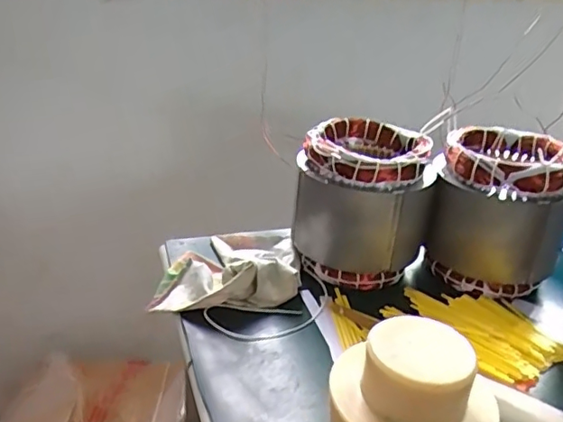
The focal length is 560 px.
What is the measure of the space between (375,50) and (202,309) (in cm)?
89.3

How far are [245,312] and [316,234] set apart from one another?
0.442 ft

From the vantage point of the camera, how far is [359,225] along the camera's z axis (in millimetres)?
626

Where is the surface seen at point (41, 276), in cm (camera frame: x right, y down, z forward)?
(-49.2, 13.4, 112.1)

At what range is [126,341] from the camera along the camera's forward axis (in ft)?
3.83

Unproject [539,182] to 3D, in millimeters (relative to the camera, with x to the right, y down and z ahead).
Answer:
(266, -29, 593)

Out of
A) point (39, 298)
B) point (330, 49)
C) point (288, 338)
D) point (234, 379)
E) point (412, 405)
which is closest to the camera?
point (412, 405)

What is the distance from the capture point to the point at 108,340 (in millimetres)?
1163

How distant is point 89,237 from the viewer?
114.9 cm

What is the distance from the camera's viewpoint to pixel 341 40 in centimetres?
125.1

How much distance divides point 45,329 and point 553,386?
94.4 cm

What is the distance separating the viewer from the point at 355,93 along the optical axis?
1.34 metres

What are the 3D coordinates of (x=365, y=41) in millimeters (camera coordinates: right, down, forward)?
(189, -380, 1267)

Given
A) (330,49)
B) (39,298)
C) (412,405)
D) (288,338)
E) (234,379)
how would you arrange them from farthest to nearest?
(330,49), (39,298), (288,338), (234,379), (412,405)

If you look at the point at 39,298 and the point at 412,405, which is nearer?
the point at 412,405

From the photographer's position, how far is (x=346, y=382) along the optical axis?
1.305 feet

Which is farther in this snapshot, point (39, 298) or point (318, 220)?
point (39, 298)

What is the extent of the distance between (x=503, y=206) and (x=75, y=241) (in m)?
0.85

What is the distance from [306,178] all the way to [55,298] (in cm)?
73.2

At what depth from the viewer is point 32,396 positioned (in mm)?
1022

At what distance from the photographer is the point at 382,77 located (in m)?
1.33

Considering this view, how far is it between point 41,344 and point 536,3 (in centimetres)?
131.4

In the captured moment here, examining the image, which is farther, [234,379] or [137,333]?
[137,333]
